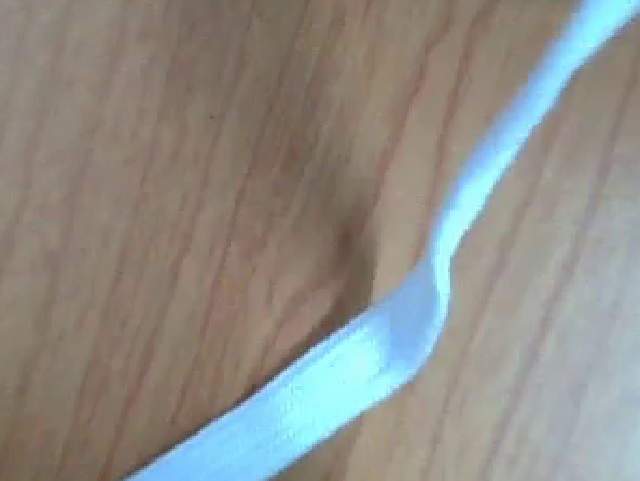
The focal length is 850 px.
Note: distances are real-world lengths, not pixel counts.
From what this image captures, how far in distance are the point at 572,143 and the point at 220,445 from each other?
0.202ft

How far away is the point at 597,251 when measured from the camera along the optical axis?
11.9 cm

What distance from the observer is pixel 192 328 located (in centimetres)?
11.6

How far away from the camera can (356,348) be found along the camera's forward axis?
11.5 centimetres

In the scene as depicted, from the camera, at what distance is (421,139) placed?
0.117 m

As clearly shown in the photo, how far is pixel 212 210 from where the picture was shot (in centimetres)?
11.6

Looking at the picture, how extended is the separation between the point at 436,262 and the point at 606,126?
0.093 ft

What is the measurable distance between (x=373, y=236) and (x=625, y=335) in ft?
0.116

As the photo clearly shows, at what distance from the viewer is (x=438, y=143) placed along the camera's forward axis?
118mm

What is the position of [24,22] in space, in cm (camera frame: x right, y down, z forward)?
(-4.1, -3.1, 11.5)

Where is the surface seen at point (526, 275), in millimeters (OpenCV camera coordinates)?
(27, 5, 118)

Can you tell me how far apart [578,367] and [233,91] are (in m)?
0.059

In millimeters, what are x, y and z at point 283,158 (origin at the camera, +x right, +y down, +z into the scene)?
(-5, -11, 117)

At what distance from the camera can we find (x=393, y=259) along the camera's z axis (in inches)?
4.62

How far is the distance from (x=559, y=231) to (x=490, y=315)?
14mm

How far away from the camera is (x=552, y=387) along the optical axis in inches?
4.66

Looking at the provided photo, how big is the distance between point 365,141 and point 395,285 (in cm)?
2.0

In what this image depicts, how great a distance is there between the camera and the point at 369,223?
0.384ft
